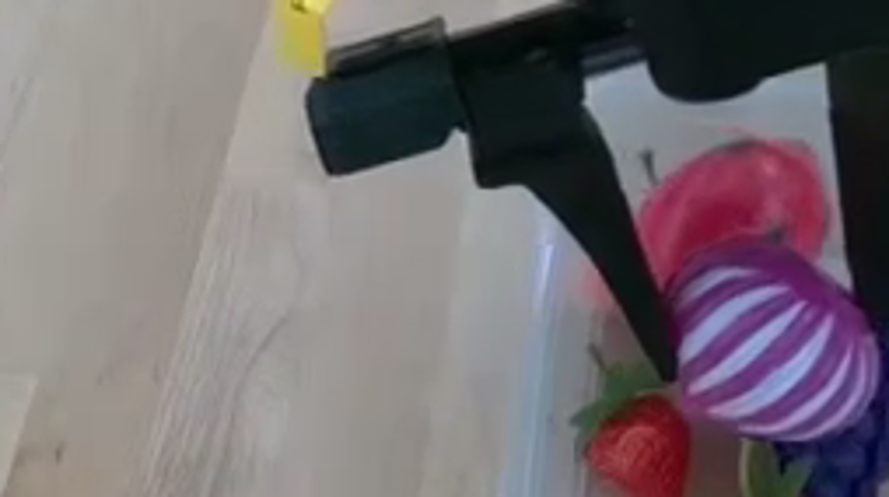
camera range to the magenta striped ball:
26.1 centimetres
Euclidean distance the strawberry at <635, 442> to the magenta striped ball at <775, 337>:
7.3 centimetres
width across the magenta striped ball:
4.4 centimetres
